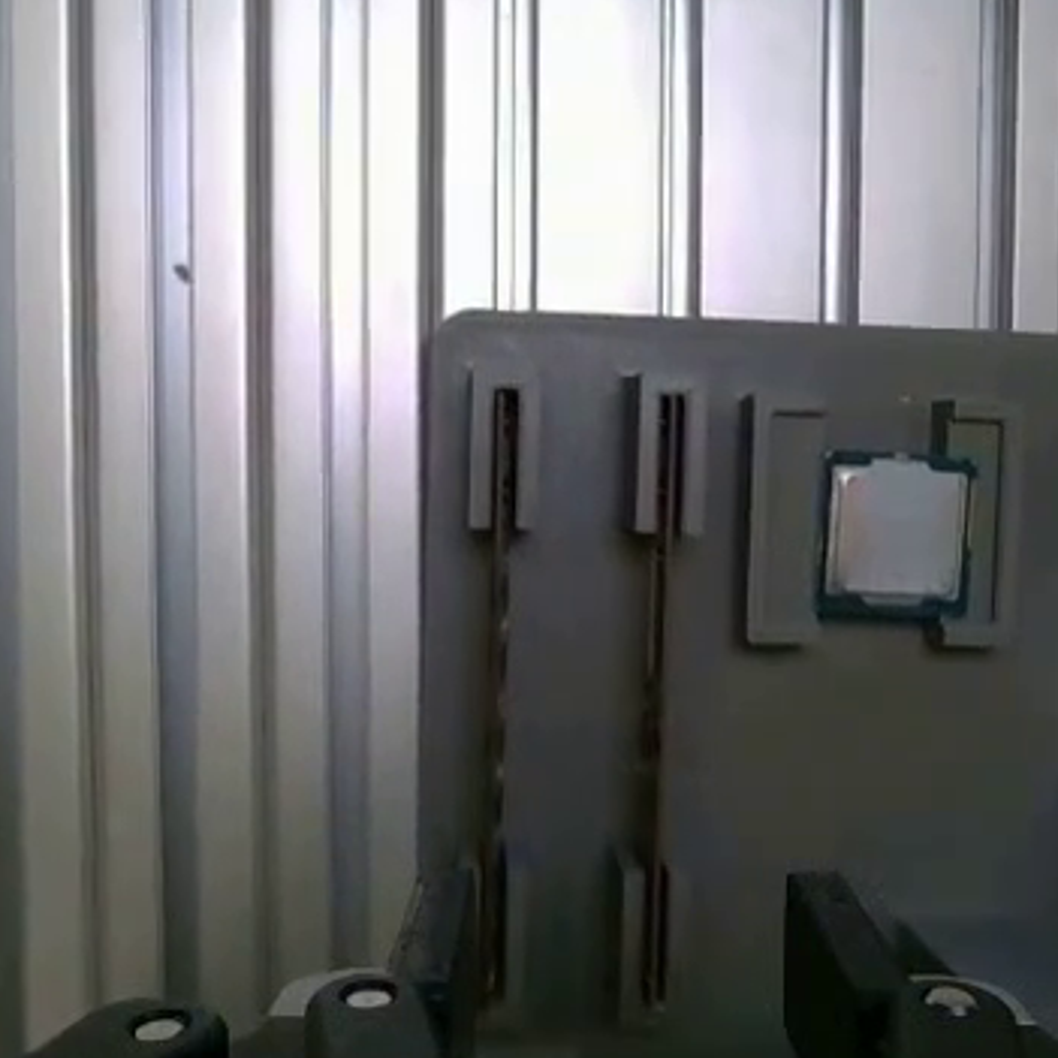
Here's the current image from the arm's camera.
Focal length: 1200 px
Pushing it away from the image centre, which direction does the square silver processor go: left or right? right
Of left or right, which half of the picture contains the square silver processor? right
